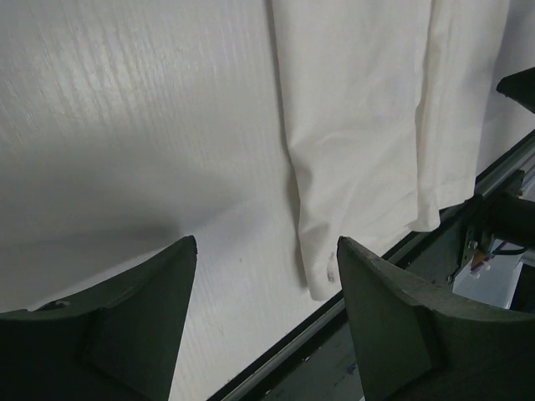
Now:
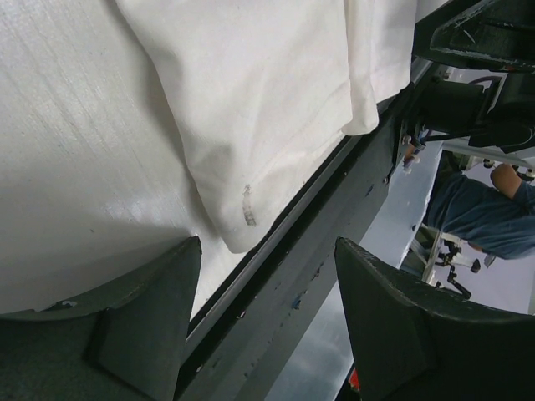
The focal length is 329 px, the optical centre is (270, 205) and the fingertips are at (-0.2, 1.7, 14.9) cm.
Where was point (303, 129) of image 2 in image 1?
[377, 221]
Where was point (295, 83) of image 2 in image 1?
[375, 189]
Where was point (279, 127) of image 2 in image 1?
[360, 217]
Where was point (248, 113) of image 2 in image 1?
[342, 205]
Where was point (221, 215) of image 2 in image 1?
[312, 269]
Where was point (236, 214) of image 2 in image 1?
[322, 270]
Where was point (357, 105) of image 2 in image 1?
[422, 209]
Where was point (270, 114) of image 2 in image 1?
[355, 207]
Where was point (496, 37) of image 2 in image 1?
out of view
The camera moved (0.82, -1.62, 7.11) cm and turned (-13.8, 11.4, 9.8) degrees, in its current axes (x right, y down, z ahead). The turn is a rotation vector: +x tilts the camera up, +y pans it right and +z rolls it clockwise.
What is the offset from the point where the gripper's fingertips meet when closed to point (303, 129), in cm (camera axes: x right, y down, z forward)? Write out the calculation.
Match in image 1: (377, 221)
Lens distortion: small
With the camera's turn undone = (377, 221) rotated by (13.8, -11.4, -9.8) degrees = (304, 129)
Parallax in x = 304 - 303 = 1 px, too small to triangulate
Estimated depth ≈ 17.6 cm
Right of the camera = (x - centre x) * depth / focal length = (303 - 270) * 17.6 / 329 = 1.8 cm
Down from the camera = (y - centre y) * depth / focal length = (129 - 205) * 17.6 / 329 = -4.1 cm
From the fingertips = (right, down, depth) - fingertips = (1.8, -4.1, 17.6) - (-0.2, 1.7, 14.9) = (2.0, -5.8, 2.7) cm
Between the fingers? no
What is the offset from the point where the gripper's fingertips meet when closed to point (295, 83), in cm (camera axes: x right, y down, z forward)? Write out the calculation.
Match in image 1: (375, 189)
Lens distortion: small
With the camera's turn undone = (375, 189) rotated by (13.8, -11.4, -9.8) degrees = (298, 97)
Parallax in y = 97 - 83 = 14 px
Pixels from centre = 97 - 205 = -108 px
Depth = (focal length * move down - pixels from centre * move ahead) / parallax = (329 * (-1.62) - (-108) * 7.11) / 14 = (-532.98 - (-767.88)) / 14 = 234.9 / 14 = 16.8 cm
Right of the camera = (x - centre x) * depth / focal length = (295 - 270) * 16.8 / 329 = 1.3 cm
Down from the camera = (y - centre y) * depth / focal length = (83 - 205) * 16.8 / 329 = -6.2 cm
From the fingertips = (right, down, depth) - fingertips = (1.3, -6.2, 16.8) - (-0.2, 1.7, 14.9) = (1.5, -7.9, 1.9) cm
Between the fingers? no
